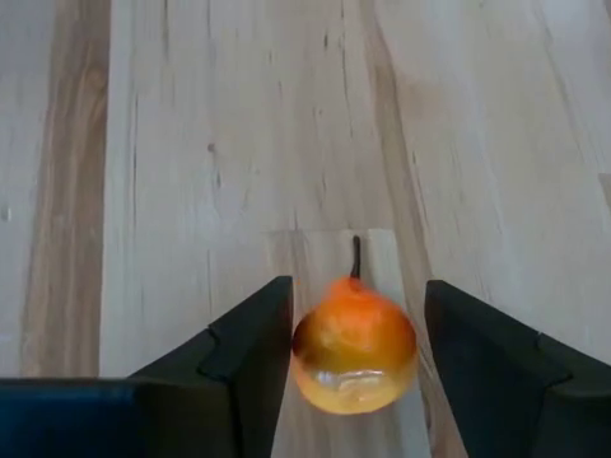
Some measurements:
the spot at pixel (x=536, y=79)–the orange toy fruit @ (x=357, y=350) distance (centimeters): 14.8
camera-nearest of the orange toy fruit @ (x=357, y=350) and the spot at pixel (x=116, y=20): orange toy fruit @ (x=357, y=350)
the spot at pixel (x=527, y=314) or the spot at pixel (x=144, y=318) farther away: spot at pixel (x=527, y=314)
